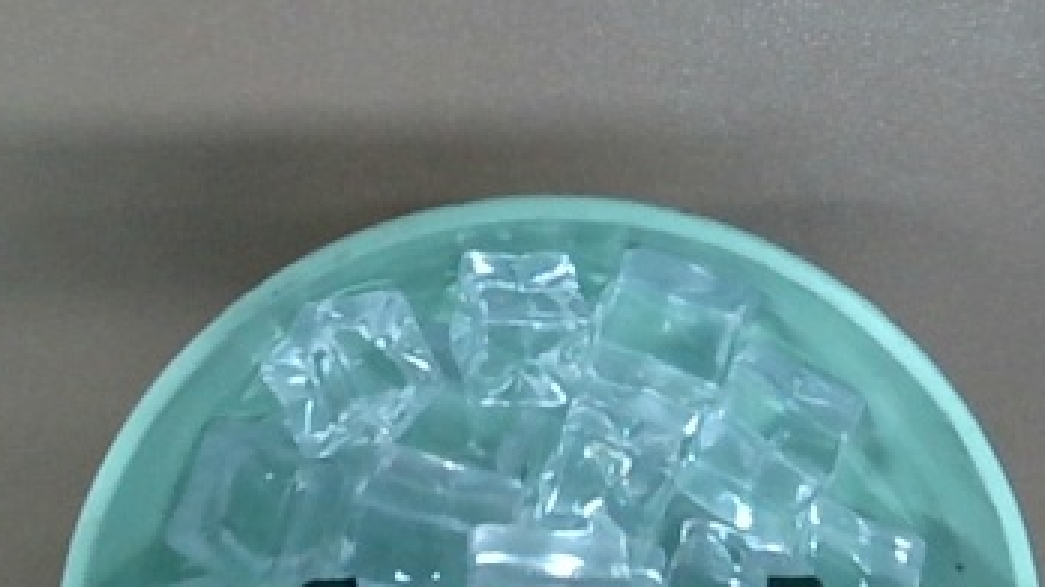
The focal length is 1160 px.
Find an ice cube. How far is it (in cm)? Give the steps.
Location: (348, 372)
Endpoints: (285, 408), (423, 331)
Apparent span = sqrt((423 - 285)^2 + (408 - 331)^2) = 158 px
True span ≈ 2.3 cm
Distance from the camera = focal length * true span / apparent span = 1160 * 2.3 / 158 = 16.9 cm
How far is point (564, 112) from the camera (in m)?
0.199
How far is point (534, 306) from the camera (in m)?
0.170
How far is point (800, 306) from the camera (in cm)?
16.0
